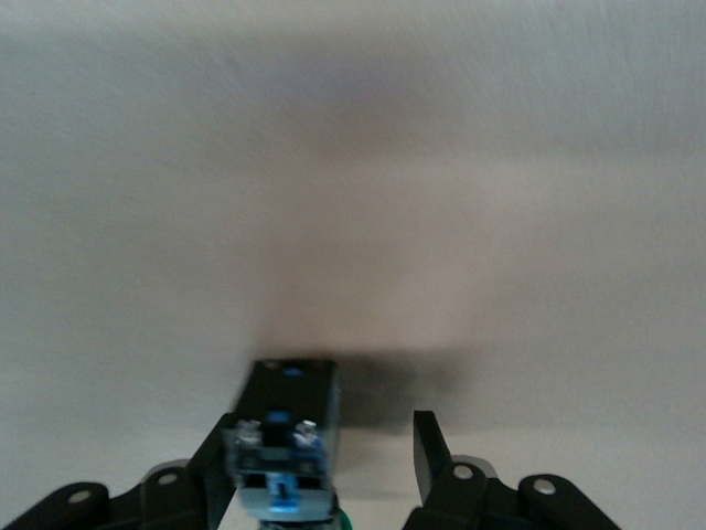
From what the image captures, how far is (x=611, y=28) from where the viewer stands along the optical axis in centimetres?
9.7

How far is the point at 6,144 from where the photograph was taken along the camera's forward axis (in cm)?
11.5

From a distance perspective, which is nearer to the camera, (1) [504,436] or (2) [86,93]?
(2) [86,93]

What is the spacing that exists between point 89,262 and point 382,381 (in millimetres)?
104

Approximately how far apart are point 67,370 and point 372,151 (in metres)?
0.137

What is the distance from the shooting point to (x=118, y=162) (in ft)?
0.383

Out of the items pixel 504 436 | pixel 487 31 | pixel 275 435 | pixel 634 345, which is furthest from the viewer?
pixel 504 436

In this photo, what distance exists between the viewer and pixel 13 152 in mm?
116

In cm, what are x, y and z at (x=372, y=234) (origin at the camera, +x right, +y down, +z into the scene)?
(0.5, -1.0, 12.5)

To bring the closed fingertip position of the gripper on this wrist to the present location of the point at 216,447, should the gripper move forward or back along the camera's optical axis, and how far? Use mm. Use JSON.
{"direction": "back", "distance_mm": 34}

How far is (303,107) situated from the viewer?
0.354 ft

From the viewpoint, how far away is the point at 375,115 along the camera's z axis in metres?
0.108

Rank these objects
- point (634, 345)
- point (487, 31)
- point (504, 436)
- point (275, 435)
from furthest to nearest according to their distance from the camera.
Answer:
point (504, 436) → point (634, 345) → point (275, 435) → point (487, 31)

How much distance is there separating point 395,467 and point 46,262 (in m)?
0.148

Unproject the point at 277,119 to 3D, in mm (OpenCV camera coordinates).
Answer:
(-20, -39, 110)

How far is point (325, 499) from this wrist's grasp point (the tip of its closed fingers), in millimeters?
36

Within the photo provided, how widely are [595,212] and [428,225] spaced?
0.046 meters

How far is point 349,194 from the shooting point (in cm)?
11.9

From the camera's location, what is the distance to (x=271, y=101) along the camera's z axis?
10.7 cm

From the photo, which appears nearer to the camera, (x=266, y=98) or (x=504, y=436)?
(x=266, y=98)

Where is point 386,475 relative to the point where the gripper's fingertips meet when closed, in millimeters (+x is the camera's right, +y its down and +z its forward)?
(23, 24, 14)

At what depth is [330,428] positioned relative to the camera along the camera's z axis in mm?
132

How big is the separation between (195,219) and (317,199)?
36 millimetres

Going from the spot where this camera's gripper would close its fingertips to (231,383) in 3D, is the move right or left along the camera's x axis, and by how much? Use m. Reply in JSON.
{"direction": "left", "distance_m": 0.036}

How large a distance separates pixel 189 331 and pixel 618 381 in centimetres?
15.0

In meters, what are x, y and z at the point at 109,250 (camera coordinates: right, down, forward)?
(-0.076, -0.006, 0.130)

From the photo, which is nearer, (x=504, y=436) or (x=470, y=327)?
(x=470, y=327)
